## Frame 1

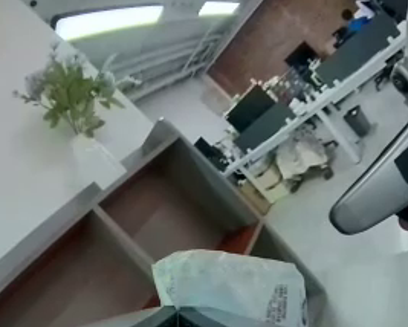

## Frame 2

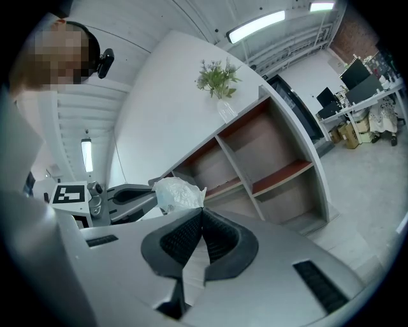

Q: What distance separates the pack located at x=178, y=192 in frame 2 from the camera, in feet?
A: 0.5 ft from the camera.
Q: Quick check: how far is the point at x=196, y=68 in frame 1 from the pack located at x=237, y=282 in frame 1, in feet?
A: Best guess: 15.6 ft.
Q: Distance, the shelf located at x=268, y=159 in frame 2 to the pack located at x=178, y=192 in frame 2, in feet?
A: The distance is about 1.4 ft.
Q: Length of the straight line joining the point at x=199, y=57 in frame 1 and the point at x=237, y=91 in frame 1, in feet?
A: Estimated: 3.5 ft.
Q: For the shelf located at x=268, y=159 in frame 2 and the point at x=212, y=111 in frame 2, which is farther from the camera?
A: The point at x=212, y=111 in frame 2 is farther.
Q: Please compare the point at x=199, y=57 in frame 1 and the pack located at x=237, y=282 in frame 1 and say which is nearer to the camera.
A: The pack located at x=237, y=282 in frame 1 is nearer.
